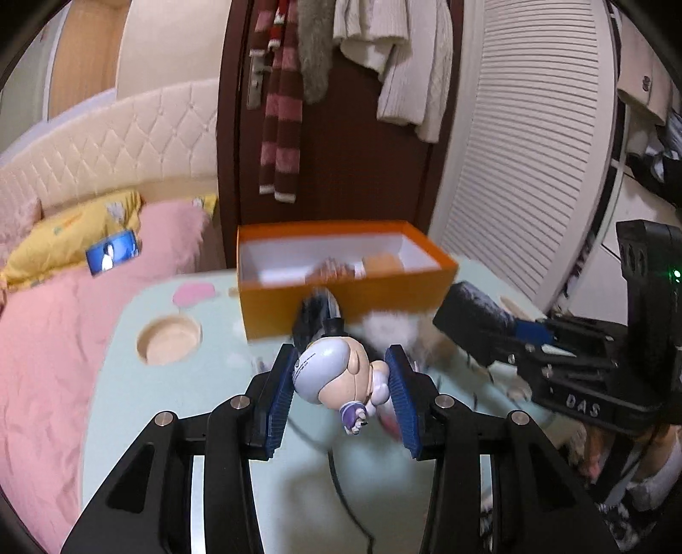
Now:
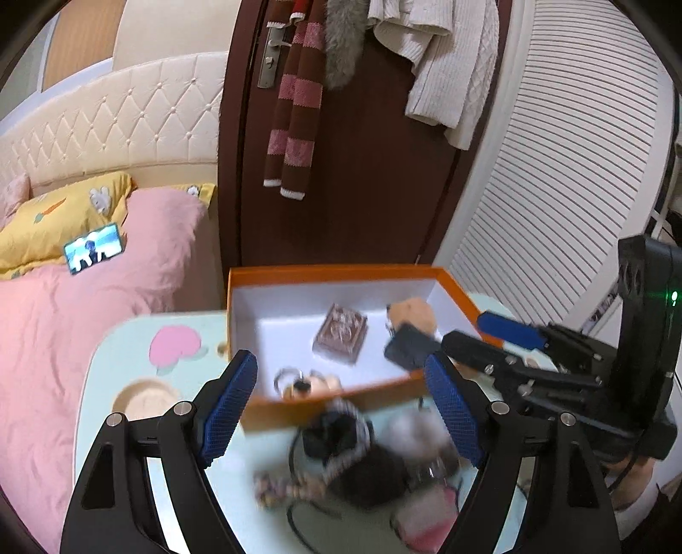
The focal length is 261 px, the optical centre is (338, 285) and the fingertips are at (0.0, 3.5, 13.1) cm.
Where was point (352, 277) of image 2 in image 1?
[335, 233]
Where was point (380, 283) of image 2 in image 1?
[356, 238]
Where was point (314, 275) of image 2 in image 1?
[306, 231]
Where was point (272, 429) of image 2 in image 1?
[270, 329]
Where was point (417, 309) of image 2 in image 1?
[386, 260]
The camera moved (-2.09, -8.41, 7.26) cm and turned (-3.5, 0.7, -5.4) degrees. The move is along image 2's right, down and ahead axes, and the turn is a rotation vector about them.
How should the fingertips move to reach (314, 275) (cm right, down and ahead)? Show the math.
In image 1: (306, 231)
Lens distortion: small
Without the rotation = (306, 231) rotated by (3.5, -0.7, 5.4) degrees = (308, 211)
Shift in y = 211 - 275 = -64 px
Pixels from centre = 211 - 285 = -74 px
Depth = (focal length · move down - pixels from centre · move ahead) / shift = (261 · (-8.41) - (-74) · 7.26) / (-64) = (-2195.01 - (-537.24)) / (-64) = -1657.77 / (-64) = 25.9 cm
Right of the camera = (x - centre x) · depth / focal length = (314 - 338) · 25.9 / 261 = -2.4 cm
Down from the camera = (y - centre y) · depth / focal length = (275 - 285) · 25.9 / 261 = -1.0 cm
From the fingertips = (right, down, depth) - fingertips = (-2.4, -1.0, 25.9) - (0.0, 3.5, 13.1) = (-2.4, -4.5, 12.8) cm
Is that point where the fingertips would close? no
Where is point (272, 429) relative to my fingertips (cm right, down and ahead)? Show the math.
In image 1: (270, 329)
Lens distortion: too large to triangulate
Depth by eye ≈ 17.1 cm
Right of the camera ≈ -5.0 cm
Down from the camera ≈ 10.8 cm
From the fingertips = (right, down, depth) - fingertips = (-5.0, 10.8, 17.1) - (0.0, 3.5, 13.1) = (-5.0, 7.3, 4.0) cm
Is that point where the fingertips would close? no
